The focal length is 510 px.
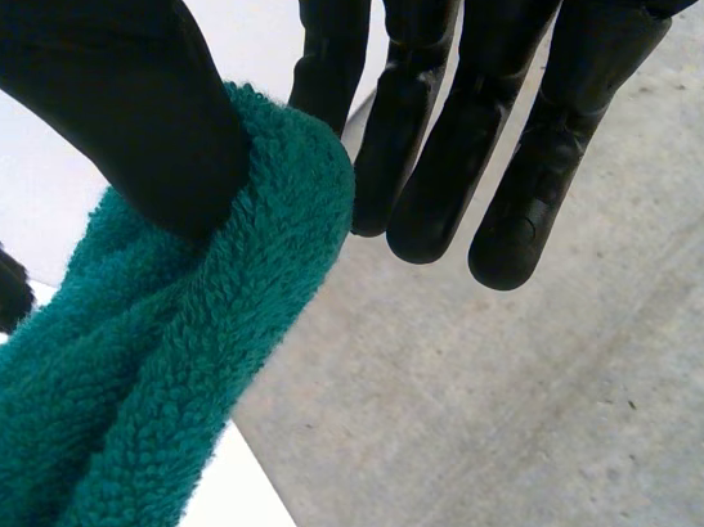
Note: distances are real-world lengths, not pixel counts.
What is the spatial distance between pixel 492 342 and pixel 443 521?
0.23 meters

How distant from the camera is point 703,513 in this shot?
1.653ft

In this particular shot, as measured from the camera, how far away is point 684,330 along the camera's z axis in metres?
0.57

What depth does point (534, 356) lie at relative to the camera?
63.9cm

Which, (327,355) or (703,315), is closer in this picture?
(703,315)

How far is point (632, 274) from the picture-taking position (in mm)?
619

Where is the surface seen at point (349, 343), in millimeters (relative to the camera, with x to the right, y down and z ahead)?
(-4, 124, 780)

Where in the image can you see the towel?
(133, 396)

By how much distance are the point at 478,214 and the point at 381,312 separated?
20.6 centimetres

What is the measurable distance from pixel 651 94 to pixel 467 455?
54.2cm

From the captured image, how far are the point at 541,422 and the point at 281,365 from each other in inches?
16.07

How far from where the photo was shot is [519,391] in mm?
632

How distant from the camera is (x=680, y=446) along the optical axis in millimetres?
533

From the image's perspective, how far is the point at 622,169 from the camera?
674 mm

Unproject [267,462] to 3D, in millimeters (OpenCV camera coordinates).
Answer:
(-131, 306, 771)

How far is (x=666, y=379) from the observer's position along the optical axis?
1.843 feet

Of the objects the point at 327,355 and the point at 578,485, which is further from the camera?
the point at 327,355
